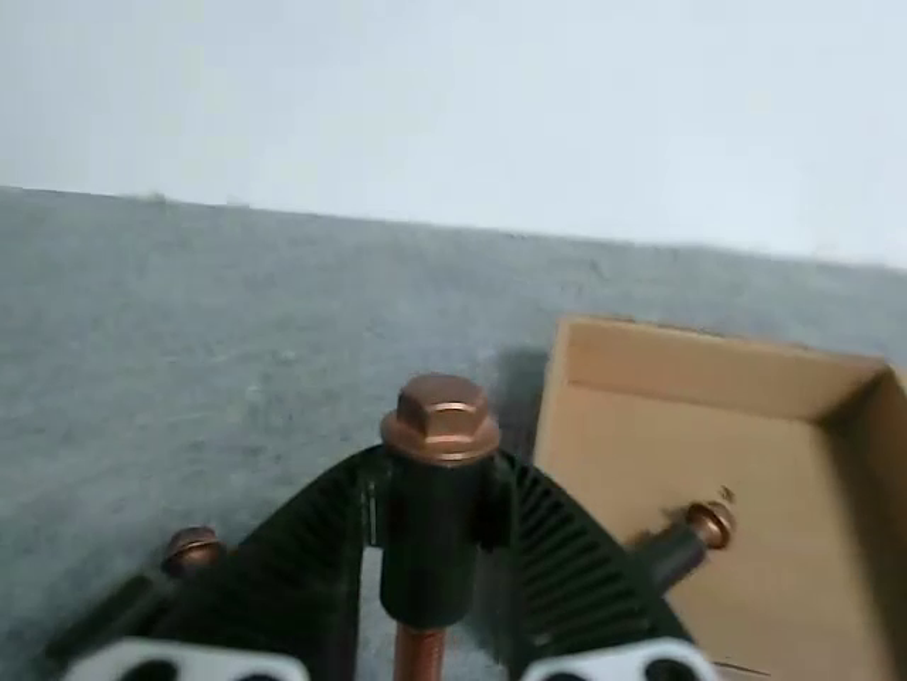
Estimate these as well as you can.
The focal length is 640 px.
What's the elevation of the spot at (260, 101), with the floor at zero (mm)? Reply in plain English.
It's 82 millimeters up.
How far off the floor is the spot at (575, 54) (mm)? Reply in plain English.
Its height is 125 millimeters.
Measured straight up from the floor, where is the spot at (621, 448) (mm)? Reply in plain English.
Its height is 0 millimeters.
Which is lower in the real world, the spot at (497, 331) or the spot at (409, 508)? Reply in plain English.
It's the spot at (497, 331).
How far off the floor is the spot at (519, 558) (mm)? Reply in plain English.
It's 131 millimeters up.
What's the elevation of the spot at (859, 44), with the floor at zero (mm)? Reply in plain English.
It's 145 millimeters up.
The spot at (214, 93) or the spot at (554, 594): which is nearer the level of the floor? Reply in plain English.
The spot at (214, 93) is lower.
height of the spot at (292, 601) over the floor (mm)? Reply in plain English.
It's 135 millimeters up.
